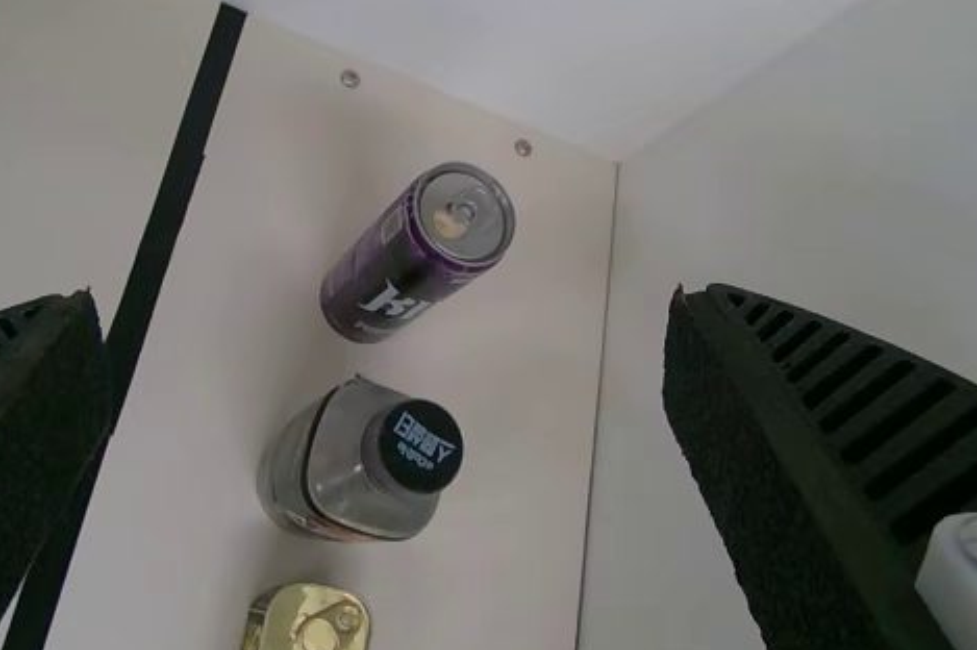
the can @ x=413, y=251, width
5.4 cm.
